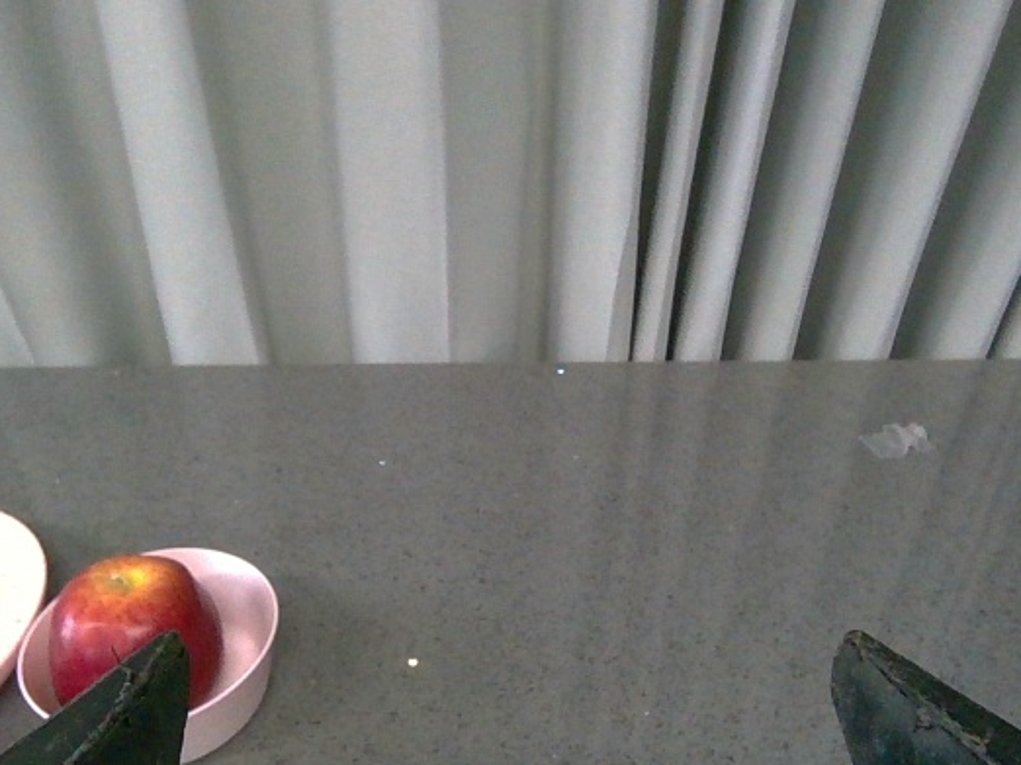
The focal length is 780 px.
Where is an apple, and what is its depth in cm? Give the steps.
Position in the image: (130, 597)
Endpoints: (49, 630), (220, 632)
Size in pixels = sqrt((220 - 49)^2 + (632 - 630)^2) = 171 px
True size ≈ 7.5 cm
Depth = focal length * true size / size in pixels = 780 * 7.5 / 171 = 34.2 cm
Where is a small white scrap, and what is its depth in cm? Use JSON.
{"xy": [896, 441], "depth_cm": 60.7}
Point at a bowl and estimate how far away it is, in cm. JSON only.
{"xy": [243, 597], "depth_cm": 41.9}
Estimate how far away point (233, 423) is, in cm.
64.3
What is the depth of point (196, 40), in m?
0.591
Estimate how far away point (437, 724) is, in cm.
37.8
